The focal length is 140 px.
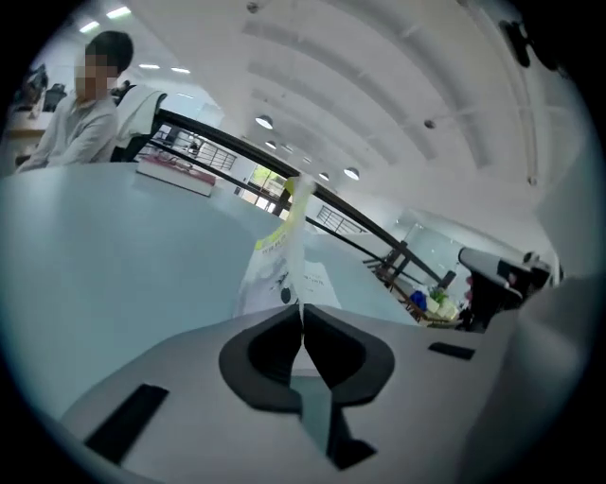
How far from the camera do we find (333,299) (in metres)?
0.281

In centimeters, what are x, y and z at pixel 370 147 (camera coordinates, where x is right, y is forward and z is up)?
(237.2, 416.9, 316.0)

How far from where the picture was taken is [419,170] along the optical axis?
330.9cm

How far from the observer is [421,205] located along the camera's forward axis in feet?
10.108

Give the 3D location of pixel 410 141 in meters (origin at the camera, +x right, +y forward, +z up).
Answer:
(2.922, 2.845, 2.644)

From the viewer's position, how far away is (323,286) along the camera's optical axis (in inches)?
11.85

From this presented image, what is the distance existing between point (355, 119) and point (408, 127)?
5.027ft

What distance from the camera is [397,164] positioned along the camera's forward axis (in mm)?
4155

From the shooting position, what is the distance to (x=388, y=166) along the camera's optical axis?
4.541 meters

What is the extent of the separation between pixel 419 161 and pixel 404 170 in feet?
1.986

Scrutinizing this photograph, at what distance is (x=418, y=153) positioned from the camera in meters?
3.027

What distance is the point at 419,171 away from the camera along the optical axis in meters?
3.311

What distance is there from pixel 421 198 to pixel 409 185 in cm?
69.7

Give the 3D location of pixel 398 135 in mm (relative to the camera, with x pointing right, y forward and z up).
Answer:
(2631, 2959, 2842)

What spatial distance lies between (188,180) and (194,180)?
19 millimetres

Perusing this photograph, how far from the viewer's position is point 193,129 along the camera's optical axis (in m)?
0.615

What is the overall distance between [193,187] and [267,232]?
0.304 metres
